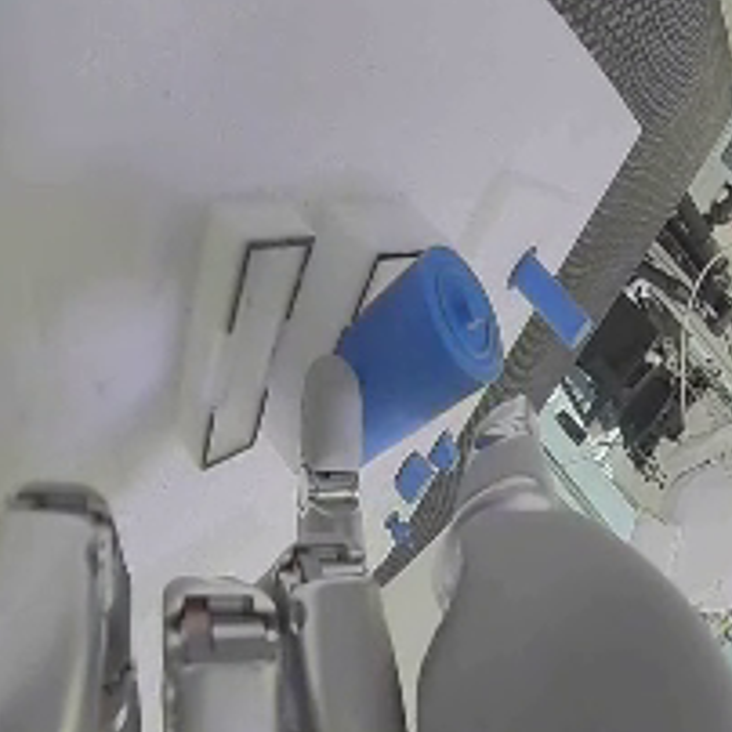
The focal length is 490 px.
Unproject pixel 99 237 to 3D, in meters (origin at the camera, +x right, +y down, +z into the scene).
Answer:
(-0.049, -0.021, 0.085)

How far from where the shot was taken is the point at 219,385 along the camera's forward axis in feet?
0.38

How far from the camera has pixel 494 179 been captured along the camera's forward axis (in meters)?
0.18

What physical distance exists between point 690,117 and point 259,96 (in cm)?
40.4

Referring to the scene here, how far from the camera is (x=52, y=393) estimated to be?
9.2 cm

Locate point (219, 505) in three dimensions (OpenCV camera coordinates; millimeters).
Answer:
(-51, 37, 163)

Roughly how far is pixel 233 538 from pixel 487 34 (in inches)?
6.45

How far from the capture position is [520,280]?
235 mm

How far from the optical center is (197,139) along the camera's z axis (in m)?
0.09

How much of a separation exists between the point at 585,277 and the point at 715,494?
18.3 centimetres

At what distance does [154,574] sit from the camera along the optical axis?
0.15 meters

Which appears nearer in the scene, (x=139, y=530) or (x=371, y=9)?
(x=371, y=9)

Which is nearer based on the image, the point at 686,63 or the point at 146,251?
the point at 146,251

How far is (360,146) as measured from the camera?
0.12 m

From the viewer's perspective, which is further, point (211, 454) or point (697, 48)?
point (697, 48)

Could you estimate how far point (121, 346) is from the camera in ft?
0.33

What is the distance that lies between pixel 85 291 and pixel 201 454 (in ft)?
0.16

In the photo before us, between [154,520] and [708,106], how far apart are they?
491mm

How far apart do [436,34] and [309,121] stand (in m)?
0.04

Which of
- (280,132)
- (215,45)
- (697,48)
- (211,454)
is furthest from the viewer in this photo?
(697,48)

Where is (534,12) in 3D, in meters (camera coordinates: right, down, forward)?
(0.049, -0.092, 0.139)

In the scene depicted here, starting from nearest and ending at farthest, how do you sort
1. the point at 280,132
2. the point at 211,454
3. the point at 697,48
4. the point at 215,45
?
the point at 215,45
the point at 280,132
the point at 211,454
the point at 697,48

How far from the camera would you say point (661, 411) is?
148.5 cm
